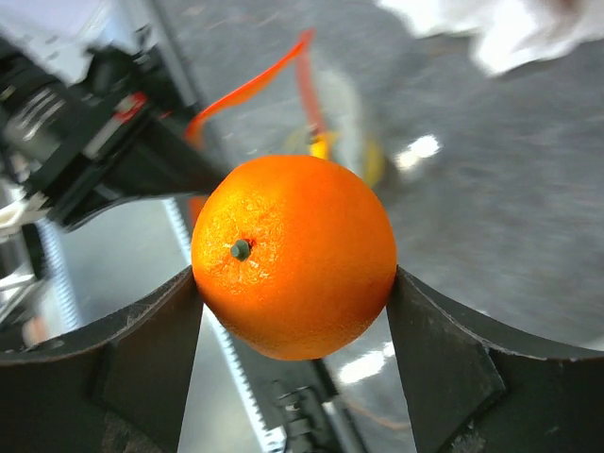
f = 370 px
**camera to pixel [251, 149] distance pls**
53.2 cm

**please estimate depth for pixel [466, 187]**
38.7 cm

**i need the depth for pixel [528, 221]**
35.8 cm

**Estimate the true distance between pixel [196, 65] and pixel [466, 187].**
45.7 cm

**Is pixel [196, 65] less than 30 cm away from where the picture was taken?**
no

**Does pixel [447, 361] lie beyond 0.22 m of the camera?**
no

